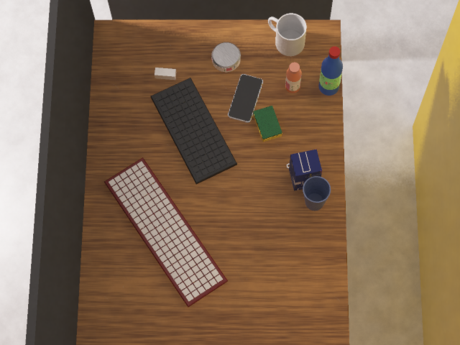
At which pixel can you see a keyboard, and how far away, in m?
(193, 131), 3.168 m

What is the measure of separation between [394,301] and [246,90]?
1.100 metres

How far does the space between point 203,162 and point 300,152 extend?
281 mm

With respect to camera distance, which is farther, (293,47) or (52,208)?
(293,47)

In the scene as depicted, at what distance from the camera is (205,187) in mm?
3128

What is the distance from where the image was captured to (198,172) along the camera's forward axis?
3.126 metres

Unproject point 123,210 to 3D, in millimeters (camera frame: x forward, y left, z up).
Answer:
(3095, 296, -108)

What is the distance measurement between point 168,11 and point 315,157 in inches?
42.02

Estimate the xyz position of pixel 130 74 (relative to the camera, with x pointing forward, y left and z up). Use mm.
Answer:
(3250, 292, 288)

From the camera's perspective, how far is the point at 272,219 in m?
3.093

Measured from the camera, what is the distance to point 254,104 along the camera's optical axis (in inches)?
126.07

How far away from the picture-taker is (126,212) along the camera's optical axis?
3.093 meters

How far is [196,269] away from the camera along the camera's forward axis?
3.030m

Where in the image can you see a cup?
(315, 192)

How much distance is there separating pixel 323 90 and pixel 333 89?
0.036 metres

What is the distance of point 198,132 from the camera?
3166 mm

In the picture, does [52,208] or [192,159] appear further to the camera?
[192,159]

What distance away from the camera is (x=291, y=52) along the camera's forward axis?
3.240 meters

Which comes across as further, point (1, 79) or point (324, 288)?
point (1, 79)
